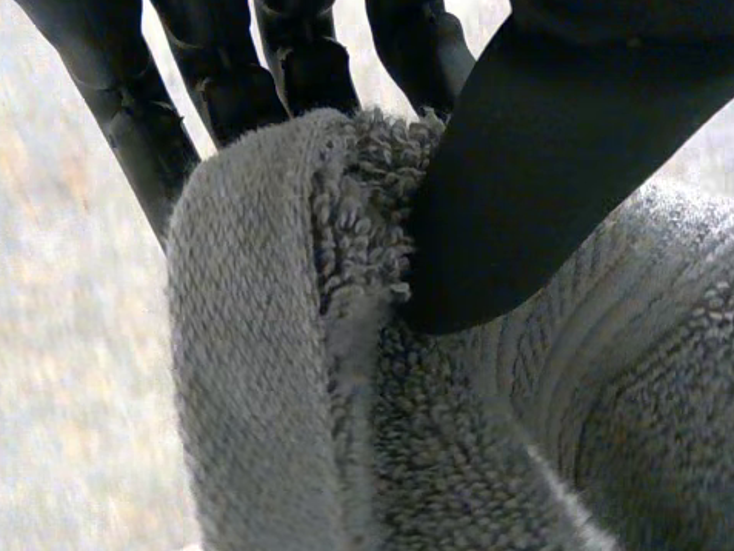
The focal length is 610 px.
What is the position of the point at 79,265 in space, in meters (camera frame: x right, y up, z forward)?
(-0.291, 0.010, 0.616)

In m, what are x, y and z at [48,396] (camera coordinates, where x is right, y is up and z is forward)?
(-0.318, -0.121, 0.607)

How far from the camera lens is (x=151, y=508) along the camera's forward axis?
0.636 meters

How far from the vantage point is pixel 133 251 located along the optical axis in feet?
2.073

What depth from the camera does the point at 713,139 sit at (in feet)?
2.913

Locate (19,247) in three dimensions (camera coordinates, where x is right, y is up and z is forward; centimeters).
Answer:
(-34.3, 2.8, 60.0)

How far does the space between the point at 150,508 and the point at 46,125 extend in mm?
407

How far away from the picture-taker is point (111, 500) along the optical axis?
624 millimetres

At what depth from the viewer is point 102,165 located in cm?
62.4

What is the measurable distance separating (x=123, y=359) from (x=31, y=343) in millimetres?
87

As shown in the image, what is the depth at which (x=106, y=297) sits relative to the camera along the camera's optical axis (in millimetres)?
624

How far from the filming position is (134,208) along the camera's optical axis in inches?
24.90

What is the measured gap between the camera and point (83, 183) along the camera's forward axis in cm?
61.8

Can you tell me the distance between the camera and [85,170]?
0.619 m
